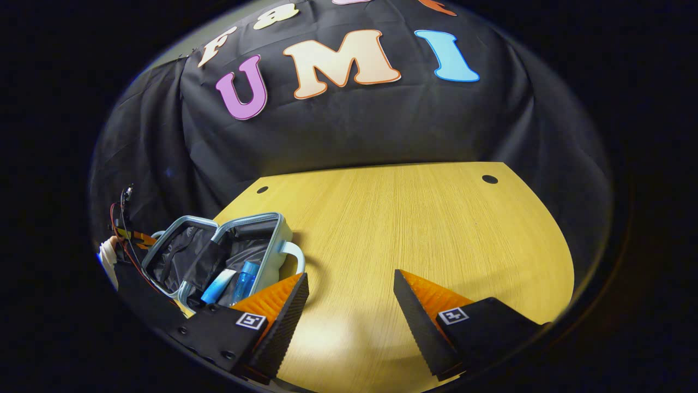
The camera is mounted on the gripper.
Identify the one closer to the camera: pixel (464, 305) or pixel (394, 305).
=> Pixel (464, 305)
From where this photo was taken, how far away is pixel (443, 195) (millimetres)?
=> 436 millimeters
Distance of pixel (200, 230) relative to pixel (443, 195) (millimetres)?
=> 747 millimeters
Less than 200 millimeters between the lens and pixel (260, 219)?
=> No
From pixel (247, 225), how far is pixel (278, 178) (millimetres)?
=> 416 millimeters
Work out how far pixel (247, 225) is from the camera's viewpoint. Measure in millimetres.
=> 388 millimeters
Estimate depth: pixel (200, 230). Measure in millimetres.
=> 400 millimeters
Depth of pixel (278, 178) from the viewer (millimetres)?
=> 751 millimeters
